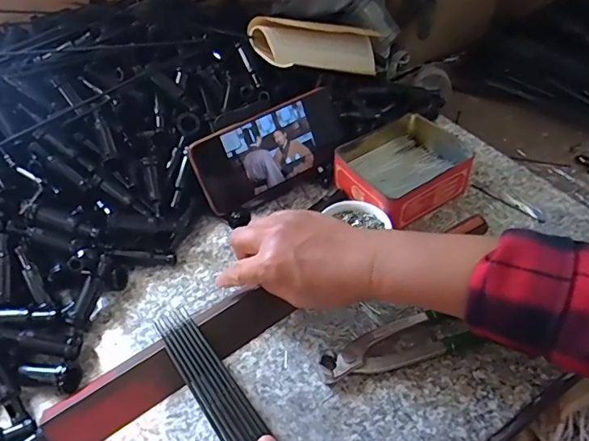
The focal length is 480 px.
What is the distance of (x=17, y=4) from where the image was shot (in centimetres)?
55.0

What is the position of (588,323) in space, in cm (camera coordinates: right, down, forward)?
(18.1, 6.4, 29.0)

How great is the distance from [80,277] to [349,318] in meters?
0.259

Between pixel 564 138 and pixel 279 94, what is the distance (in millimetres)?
383

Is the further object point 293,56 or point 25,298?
point 293,56

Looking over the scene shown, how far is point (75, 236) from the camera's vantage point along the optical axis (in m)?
0.450

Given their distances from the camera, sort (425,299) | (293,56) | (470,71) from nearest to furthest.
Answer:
(425,299), (293,56), (470,71)

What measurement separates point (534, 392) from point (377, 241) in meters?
0.172

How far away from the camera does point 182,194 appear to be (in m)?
0.499

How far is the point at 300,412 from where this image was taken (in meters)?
0.368

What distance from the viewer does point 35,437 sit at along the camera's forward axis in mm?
353

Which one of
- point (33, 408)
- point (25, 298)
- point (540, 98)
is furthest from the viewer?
point (540, 98)

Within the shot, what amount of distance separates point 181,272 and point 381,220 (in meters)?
0.203

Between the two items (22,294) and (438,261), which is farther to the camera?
(22,294)

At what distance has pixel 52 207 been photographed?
17.71 inches

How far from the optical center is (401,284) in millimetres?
341

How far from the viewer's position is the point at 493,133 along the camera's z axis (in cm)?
64.7

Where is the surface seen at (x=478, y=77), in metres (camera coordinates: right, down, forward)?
(0.280, -0.218, 0.720)

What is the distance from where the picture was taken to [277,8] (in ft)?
1.991

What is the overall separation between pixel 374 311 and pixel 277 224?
127mm

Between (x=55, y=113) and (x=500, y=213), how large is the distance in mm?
479

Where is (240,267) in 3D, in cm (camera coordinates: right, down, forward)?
(-4.3, 3.7, 37.9)

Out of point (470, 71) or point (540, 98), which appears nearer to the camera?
point (540, 98)
